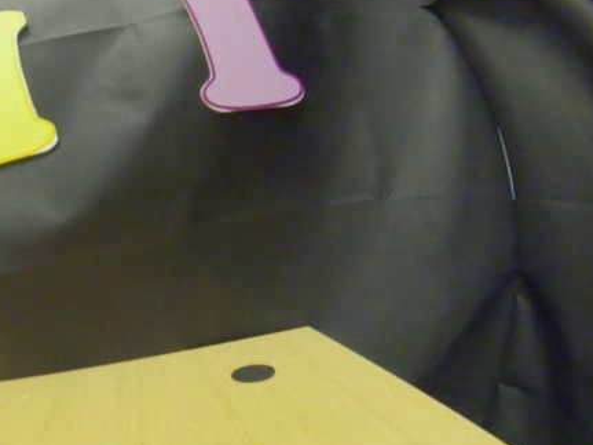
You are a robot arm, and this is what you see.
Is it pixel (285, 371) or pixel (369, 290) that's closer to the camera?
Pixel (285, 371), it seems.

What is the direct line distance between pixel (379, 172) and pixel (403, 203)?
Around 6.2 cm, point to point.

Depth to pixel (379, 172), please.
66.6 cm.

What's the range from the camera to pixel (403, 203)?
67.4 cm or so.

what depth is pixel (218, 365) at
The camera is 51.3 cm from pixel (218, 365).

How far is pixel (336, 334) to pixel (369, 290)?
approx 9.0 cm

